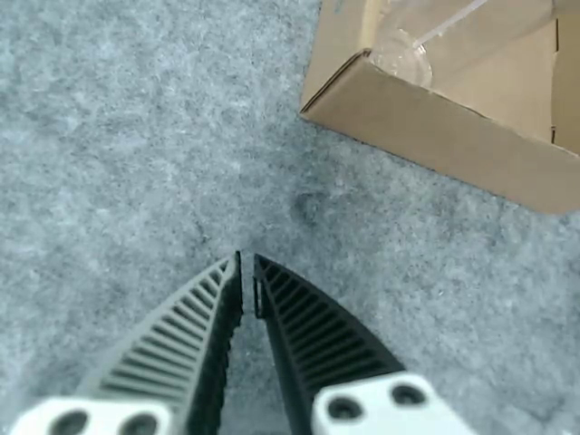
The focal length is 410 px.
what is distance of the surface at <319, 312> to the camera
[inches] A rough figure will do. It's roughly 4 inches from the lens.
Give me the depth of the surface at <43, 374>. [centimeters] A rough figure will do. About 14 centimeters.
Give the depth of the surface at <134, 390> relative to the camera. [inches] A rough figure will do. Roughly 3 inches from the viewpoint.
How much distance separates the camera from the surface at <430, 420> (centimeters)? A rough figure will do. 7 centimeters, roughly.
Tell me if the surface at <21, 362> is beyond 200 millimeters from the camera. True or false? False.
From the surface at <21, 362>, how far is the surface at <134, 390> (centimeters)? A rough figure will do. It comes to 8 centimeters.
